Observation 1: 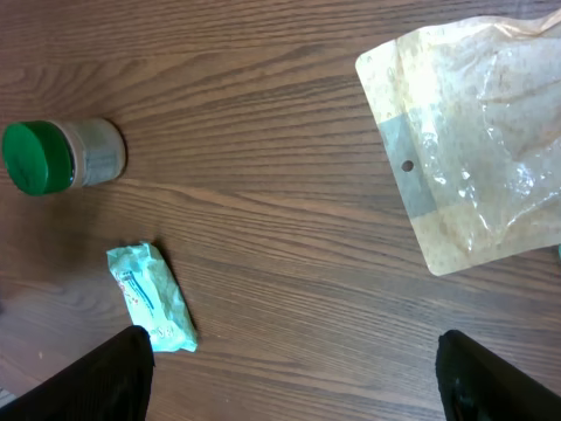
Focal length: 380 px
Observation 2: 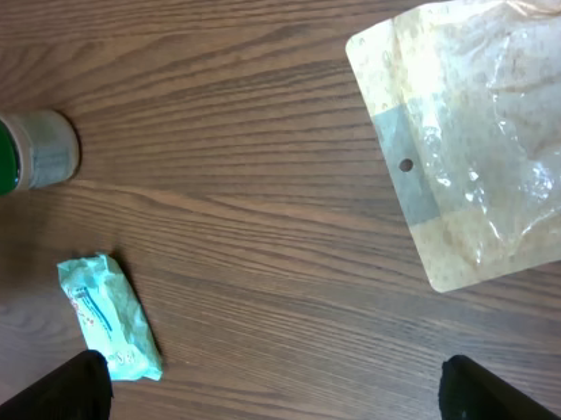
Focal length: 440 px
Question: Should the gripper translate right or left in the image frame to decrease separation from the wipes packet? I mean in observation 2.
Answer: left

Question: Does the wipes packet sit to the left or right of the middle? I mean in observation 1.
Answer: left

